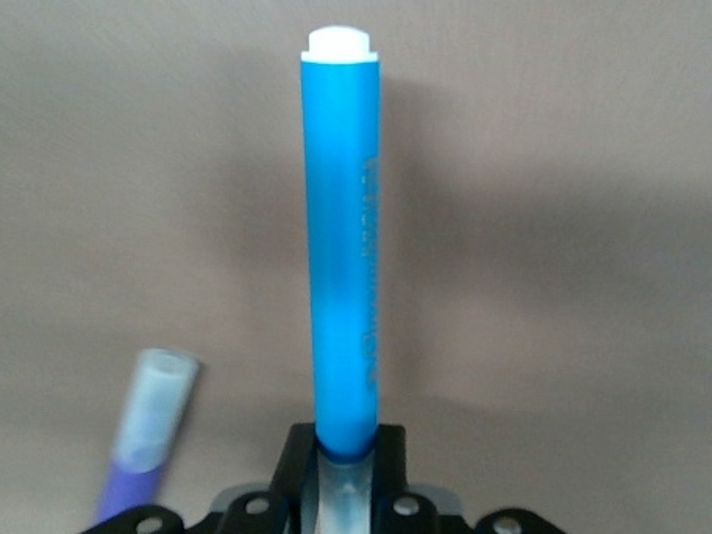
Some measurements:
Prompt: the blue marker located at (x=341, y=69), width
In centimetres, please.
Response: My estimate is 1.5 centimetres.

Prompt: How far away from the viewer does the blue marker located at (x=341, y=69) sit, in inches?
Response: 4.5 inches, roughly.

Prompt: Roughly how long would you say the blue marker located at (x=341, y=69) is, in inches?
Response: close to 3.9 inches

